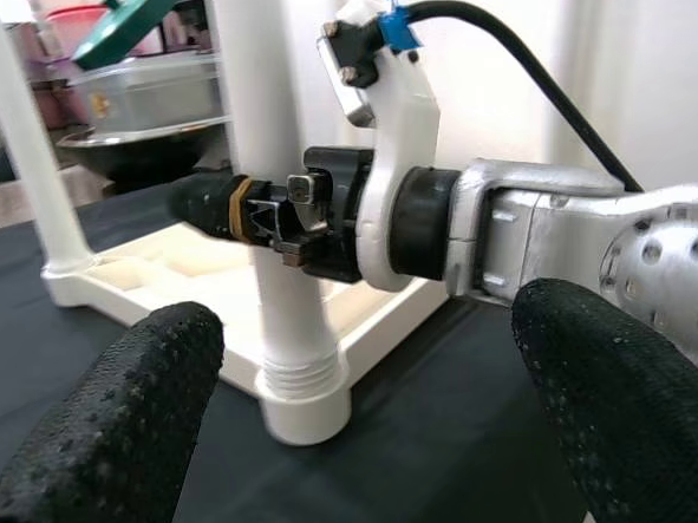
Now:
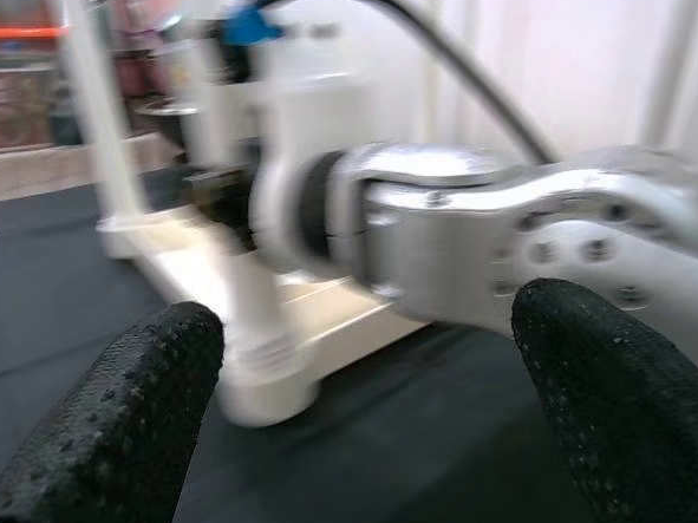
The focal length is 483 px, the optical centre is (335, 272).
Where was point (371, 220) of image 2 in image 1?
moved
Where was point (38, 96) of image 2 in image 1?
out of view
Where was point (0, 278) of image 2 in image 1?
out of view
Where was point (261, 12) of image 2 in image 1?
moved
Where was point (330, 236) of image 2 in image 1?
moved
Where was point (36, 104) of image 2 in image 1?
out of view
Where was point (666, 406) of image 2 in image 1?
on the gripper
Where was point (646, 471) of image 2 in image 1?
on the gripper
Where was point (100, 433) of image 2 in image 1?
on the gripper
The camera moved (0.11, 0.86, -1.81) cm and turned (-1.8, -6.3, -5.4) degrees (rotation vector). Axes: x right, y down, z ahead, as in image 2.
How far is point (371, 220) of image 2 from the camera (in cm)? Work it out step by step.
Match in image 1: it moved, so can't triangulate
Estimated depth ~ 16.6 cm
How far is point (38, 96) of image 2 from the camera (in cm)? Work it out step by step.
Match in image 1: out of view, so can't triangulate
Estimated depth ~ 104.9 cm
